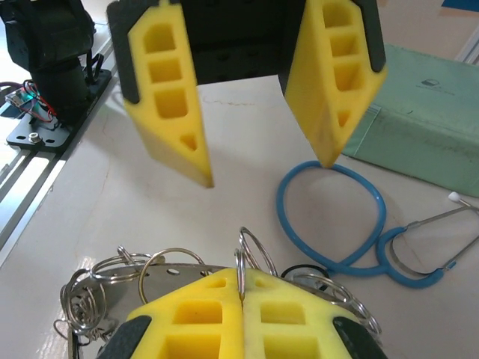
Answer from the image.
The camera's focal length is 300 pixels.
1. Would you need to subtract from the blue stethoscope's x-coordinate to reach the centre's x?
Yes.
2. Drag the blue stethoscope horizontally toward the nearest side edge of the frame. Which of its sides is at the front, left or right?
Right.
